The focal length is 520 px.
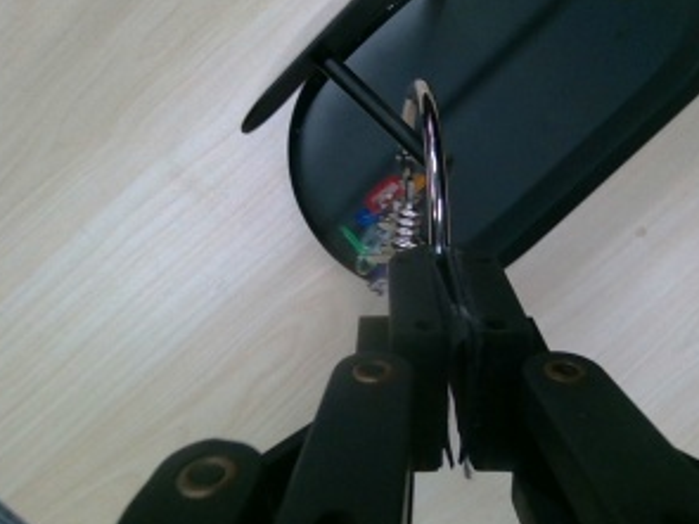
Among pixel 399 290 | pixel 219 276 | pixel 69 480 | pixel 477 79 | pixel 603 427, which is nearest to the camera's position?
pixel 603 427

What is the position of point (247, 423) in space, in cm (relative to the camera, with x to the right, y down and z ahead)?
(-6.3, 10.0, 32.7)

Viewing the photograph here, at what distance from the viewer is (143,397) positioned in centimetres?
32.4

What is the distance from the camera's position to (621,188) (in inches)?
11.92

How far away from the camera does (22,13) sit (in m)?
0.288

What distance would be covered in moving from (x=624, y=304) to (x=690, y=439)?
10.8 centimetres

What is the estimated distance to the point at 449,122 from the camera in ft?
0.973

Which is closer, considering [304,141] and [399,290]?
[399,290]

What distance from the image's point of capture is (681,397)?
32.3 centimetres

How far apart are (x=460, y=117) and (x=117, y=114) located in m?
0.195

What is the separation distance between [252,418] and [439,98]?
8.85 inches

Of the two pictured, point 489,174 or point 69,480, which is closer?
point 489,174

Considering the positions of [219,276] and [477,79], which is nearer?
[477,79]

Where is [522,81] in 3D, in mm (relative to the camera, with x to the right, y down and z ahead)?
(101, -105, 292)

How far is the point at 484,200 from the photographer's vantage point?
304 mm

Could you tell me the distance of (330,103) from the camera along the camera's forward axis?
0.967 ft

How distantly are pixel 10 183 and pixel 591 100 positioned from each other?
33.8 centimetres

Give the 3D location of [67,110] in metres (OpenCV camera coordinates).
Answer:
(-0.156, -0.084, 0.297)

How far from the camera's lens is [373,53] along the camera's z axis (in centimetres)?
29.0

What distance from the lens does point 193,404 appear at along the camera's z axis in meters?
0.325

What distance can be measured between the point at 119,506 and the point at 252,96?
0.266m

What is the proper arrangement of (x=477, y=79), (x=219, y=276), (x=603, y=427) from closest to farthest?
(x=603, y=427) < (x=477, y=79) < (x=219, y=276)

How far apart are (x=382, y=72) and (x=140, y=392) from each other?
0.784ft
